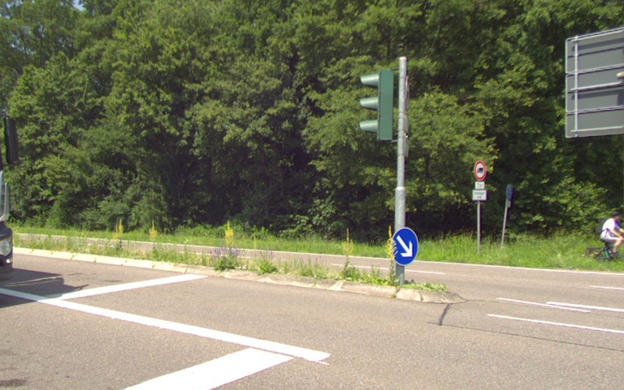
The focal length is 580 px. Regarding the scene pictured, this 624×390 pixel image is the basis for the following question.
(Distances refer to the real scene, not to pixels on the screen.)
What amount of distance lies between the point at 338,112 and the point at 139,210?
15.7 m

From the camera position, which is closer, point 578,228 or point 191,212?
point 578,228

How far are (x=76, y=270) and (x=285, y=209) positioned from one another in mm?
18817

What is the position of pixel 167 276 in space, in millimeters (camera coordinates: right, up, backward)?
(-2744, -1510, -10672)

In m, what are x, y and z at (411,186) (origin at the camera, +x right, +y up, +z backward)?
(3.92, 0.34, -24.15)

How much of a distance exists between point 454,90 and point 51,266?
1942 cm

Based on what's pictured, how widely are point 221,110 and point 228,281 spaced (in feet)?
62.9

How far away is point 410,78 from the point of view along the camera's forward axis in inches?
1088

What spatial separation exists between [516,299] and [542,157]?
61.5ft

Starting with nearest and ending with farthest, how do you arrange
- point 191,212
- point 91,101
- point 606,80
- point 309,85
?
point 606,80
point 309,85
point 191,212
point 91,101

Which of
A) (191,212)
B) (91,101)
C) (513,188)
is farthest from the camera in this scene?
(91,101)

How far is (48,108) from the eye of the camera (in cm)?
4278

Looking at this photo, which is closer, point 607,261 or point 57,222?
point 607,261

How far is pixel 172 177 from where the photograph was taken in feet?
109

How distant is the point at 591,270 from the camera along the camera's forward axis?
16.5m

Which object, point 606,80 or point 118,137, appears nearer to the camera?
point 606,80

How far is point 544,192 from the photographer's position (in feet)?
90.0

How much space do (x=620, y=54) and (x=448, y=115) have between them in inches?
310

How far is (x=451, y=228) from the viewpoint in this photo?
31.0m

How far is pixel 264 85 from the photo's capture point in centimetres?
2713

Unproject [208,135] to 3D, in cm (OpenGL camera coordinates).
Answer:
(-555, 309, -3023)

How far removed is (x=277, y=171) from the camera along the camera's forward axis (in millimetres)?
29364

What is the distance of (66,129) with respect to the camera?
4395 cm
